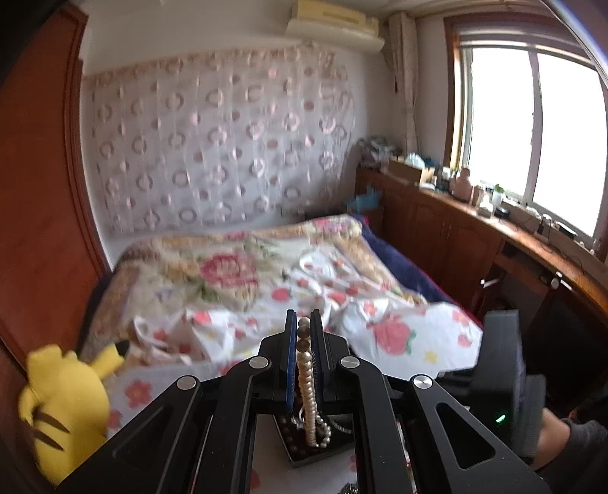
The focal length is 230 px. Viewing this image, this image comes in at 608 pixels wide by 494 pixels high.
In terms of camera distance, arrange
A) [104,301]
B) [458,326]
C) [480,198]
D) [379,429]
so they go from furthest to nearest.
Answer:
1. [480,198]
2. [104,301]
3. [458,326]
4. [379,429]

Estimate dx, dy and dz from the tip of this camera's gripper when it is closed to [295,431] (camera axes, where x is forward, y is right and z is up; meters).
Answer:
(0.093, -0.010, -0.173)

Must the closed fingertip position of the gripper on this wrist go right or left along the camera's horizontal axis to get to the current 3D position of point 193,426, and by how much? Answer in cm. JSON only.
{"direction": "left", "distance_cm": 3.4}

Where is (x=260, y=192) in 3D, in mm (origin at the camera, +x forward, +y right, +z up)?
(1923, -369, 568)

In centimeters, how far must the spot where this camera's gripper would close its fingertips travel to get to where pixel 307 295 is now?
72.5

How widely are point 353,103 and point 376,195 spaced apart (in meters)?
0.901

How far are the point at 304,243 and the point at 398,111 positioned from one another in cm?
165.2

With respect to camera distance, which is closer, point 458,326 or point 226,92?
point 458,326

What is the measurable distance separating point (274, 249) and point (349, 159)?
1.367 meters

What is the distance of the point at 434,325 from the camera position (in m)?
0.389

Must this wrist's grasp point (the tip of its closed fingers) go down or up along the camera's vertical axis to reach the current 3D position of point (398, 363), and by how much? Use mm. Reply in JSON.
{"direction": "down", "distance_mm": 133}

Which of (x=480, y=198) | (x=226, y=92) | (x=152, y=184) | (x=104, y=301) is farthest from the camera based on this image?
(x=152, y=184)

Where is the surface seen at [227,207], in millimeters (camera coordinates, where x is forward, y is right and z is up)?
(1881, -651, 435)

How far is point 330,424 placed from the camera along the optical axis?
0.742ft

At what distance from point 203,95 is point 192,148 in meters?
0.442

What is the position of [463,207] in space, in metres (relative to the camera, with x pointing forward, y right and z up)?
(1.193, 0.998, 0.319)

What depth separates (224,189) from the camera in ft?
5.902

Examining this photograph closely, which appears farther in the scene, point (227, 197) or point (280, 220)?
point (280, 220)

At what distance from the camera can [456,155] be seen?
4.948 ft

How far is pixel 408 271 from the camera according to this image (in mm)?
1016

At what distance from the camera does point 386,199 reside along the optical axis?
181.4cm

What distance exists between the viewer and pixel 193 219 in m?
1.815

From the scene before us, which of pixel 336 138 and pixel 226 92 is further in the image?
pixel 336 138

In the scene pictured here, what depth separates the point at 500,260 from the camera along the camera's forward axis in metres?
0.947

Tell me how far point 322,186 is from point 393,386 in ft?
6.905

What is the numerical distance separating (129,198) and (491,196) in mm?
2760

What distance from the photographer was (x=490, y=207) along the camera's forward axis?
3.569 feet
